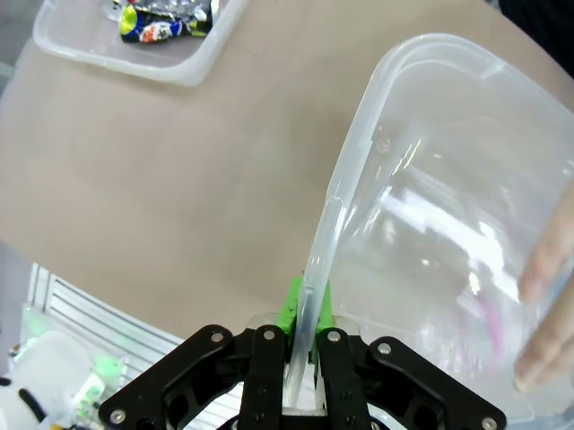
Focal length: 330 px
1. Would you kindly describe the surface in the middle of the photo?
A plain tan or light brown surface
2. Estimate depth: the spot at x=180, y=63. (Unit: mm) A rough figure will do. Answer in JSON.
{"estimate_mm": 325}
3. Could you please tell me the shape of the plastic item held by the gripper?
Rectangular with rounded corners
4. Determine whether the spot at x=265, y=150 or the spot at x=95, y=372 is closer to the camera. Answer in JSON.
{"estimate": "spot at x=265, y=150"}
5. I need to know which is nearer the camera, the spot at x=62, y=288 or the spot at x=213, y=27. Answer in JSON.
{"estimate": "spot at x=213, y=27"}
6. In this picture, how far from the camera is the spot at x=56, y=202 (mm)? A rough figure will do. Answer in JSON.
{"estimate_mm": 333}
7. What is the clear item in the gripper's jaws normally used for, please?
It is normally used for storing or carrying things.
